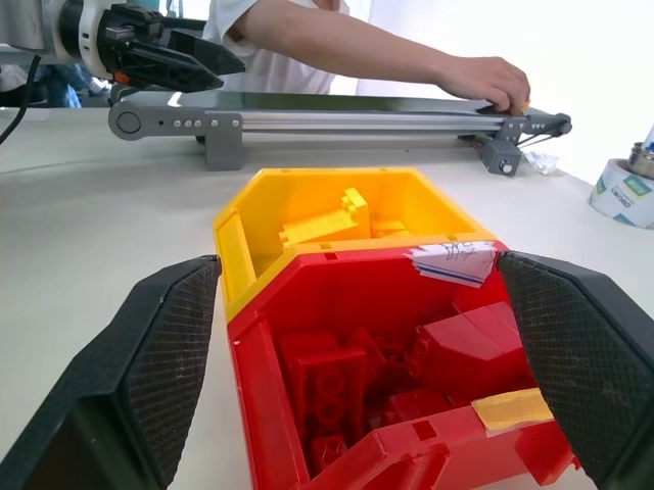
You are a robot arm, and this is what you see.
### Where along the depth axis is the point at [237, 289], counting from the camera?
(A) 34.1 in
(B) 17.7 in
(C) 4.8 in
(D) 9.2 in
D

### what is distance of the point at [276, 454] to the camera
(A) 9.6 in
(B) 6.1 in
B

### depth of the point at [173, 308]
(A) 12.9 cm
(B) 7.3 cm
B

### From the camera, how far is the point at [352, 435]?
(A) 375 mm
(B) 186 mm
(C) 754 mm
B

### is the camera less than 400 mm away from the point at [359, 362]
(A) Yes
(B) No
A

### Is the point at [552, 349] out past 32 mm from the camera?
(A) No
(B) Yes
B

